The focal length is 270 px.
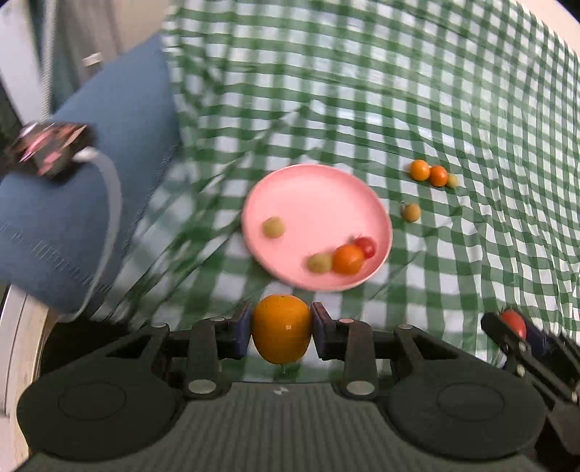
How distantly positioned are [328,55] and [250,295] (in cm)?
51.1

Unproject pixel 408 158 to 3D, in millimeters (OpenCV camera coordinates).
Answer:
(237, -159, 453)

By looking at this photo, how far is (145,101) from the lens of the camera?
0.293m

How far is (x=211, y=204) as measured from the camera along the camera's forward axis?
0.366 metres

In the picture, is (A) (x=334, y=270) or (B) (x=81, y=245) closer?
(B) (x=81, y=245)

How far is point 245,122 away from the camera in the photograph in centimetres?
45.8

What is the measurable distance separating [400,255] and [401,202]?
0.331ft

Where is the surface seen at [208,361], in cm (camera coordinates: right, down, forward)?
(-2.1, 3.4, 7.1)

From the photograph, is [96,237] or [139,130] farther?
[139,130]

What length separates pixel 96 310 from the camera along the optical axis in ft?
0.748

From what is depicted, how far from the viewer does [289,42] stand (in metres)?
0.456

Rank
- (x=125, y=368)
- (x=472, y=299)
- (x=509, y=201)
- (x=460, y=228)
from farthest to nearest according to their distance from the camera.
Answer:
1. (x=509, y=201)
2. (x=460, y=228)
3. (x=472, y=299)
4. (x=125, y=368)

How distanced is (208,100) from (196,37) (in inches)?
5.53

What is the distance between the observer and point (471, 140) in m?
0.486

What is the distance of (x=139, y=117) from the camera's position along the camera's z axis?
28.2cm

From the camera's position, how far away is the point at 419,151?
46.1 cm

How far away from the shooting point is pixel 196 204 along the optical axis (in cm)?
33.9

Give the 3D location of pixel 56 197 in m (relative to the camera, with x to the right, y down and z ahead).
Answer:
(-0.220, -0.044, 0.190)

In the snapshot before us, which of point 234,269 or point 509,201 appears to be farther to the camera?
point 509,201

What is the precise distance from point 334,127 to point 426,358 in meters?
0.480

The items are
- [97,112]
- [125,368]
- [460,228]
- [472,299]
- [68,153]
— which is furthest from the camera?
[460,228]

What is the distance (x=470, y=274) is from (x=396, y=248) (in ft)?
0.434

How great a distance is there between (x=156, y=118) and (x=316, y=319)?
33.4 cm
